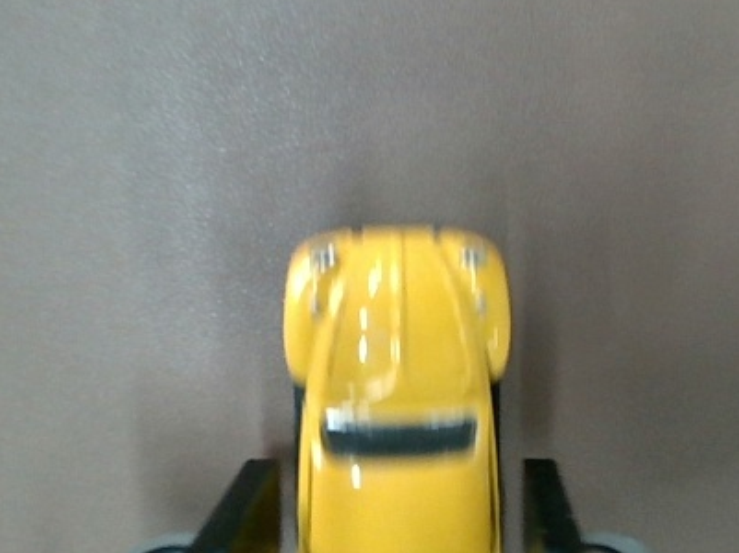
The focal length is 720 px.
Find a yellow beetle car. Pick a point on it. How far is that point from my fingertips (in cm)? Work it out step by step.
Where the fingertips would meet: at (399, 493), depth ~ 16.4 cm
Yellow beetle car: at (395, 312), depth ~ 13.1 cm
Ahead = object depth - fingertip depth = 13.1 - 16.4 = -3.3 cm
Right of the fingertips ~ 0.1 cm
Down from the fingertips ~ -4.6 cm
Distance = sqrt(ahead**2 + right**2 + down**2) = sqrt((-3.3)**2 + 0.1**2 + (-4.6)**2) = 5.7 cm
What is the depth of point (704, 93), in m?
0.168
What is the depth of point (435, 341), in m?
0.131
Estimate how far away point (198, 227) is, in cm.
16.0
